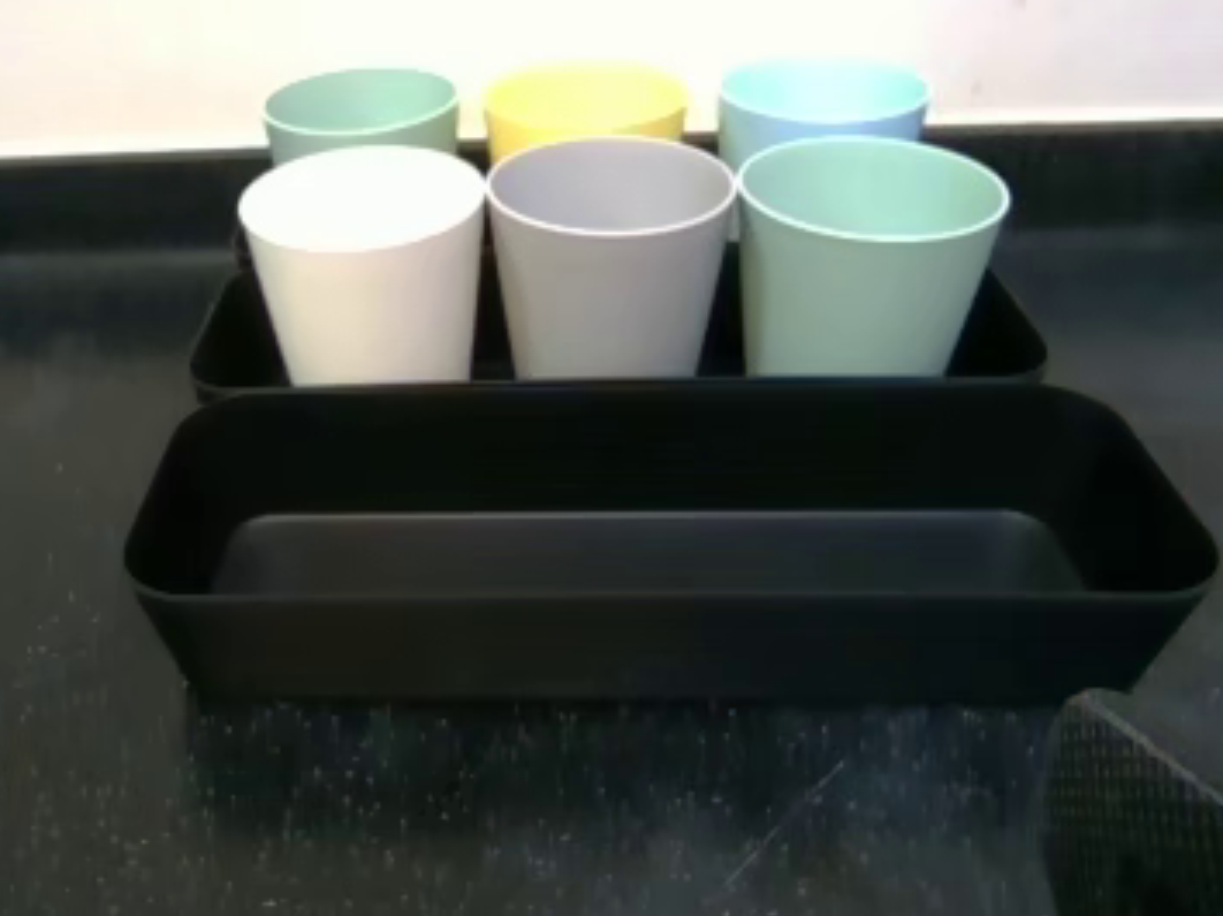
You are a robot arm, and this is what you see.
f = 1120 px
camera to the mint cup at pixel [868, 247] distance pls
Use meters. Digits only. 0.299
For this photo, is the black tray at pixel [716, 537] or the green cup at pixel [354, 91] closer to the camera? black tray
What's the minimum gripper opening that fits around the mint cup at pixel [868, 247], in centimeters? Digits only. 6.5
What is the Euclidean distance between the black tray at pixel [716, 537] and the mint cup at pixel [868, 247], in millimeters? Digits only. 92
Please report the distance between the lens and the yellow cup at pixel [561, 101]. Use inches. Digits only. 16.2
